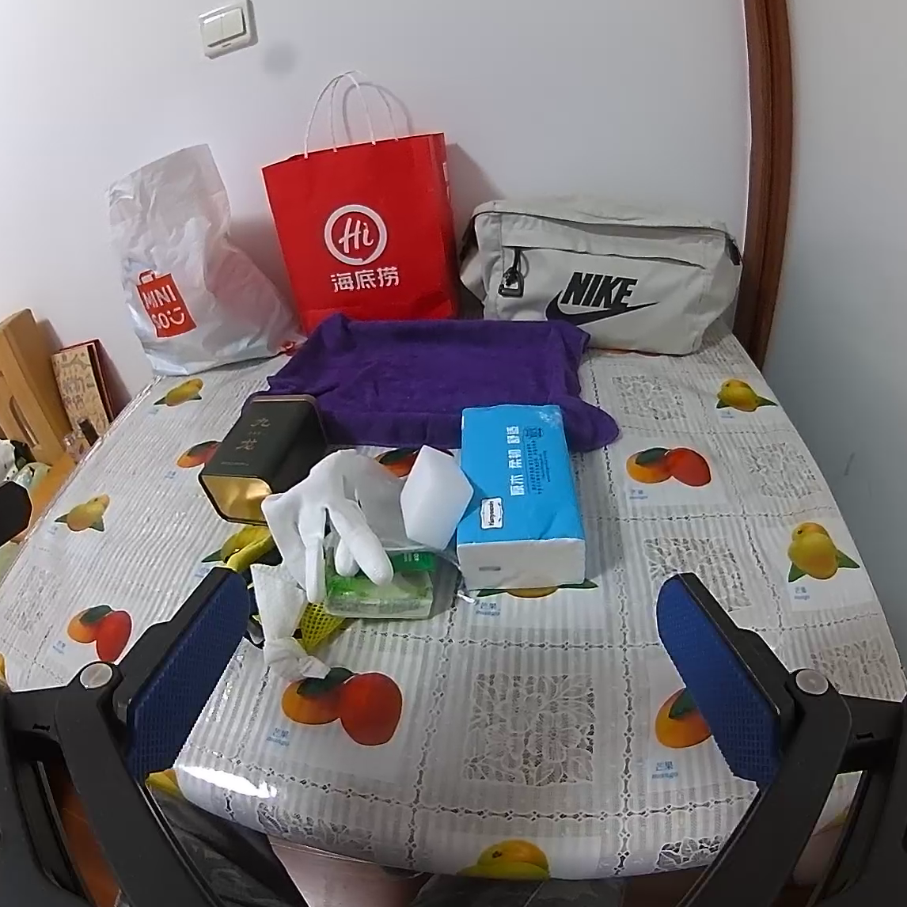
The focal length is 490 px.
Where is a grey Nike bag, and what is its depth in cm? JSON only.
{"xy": [642, 280], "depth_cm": 54.7}
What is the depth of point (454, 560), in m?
0.345
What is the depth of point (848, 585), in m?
0.286
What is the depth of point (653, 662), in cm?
28.1
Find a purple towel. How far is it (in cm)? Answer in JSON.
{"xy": [387, 384], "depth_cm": 57.5}
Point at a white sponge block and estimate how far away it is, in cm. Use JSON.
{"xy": [435, 498], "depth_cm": 33.1}
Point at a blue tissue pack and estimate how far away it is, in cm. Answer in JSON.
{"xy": [519, 537], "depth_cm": 31.4}
